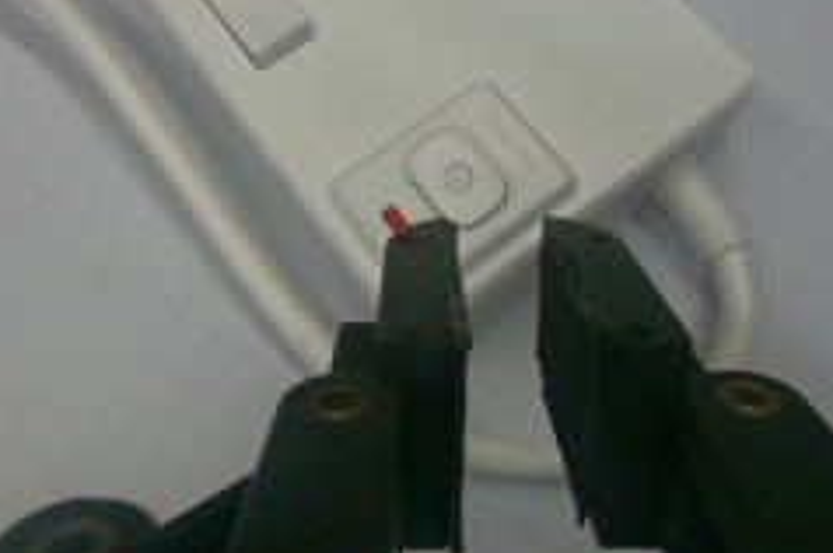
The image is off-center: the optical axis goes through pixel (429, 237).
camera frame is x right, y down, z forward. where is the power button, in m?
(0.006, -0.010, 0.136)

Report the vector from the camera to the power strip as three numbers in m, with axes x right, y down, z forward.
(0.006, -0.033, 0.146)

